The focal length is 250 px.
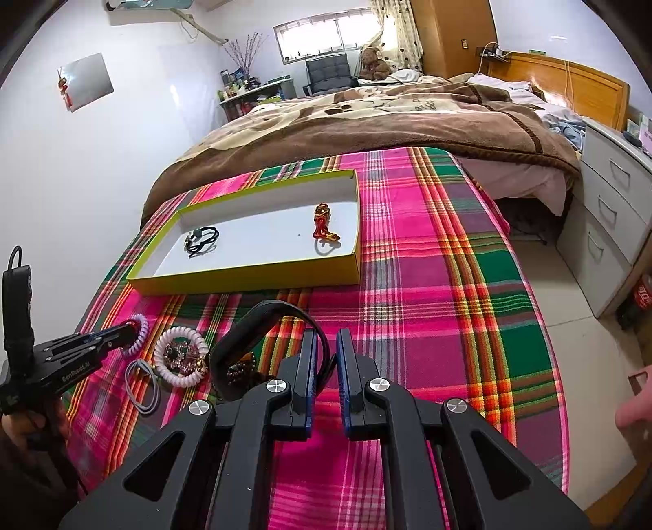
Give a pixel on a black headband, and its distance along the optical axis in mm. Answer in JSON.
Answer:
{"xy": [261, 318], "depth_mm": 131}

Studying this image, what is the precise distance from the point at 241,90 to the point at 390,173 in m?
2.773

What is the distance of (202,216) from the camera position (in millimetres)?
345

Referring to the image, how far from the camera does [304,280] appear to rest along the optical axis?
204 millimetres

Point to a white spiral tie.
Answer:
[181, 357]

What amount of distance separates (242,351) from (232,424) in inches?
2.70

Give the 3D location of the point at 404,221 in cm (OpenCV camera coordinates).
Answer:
(8.3, -5.4, 24.5)

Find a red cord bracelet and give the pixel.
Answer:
[323, 224]

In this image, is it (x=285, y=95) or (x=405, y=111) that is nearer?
(x=405, y=111)

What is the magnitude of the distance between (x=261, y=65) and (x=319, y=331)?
3.206 m

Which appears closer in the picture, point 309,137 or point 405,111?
point 309,137

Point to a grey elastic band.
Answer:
[141, 387]

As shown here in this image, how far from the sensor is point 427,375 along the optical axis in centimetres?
13.9

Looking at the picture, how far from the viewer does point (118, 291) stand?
0.295 metres

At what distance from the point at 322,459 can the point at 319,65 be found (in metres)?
3.013

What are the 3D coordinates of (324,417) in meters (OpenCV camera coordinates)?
(0.001, 0.088, 0.137)

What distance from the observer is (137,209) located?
4.337ft

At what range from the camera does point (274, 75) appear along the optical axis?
2.179 meters

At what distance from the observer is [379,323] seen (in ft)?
0.572

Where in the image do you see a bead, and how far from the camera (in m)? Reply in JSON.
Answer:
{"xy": [202, 241], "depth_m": 0.311}

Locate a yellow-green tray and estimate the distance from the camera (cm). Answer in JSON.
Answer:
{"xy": [253, 281], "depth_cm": 21.3}

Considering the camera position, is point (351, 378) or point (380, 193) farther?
point (380, 193)

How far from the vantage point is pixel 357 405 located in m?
0.069
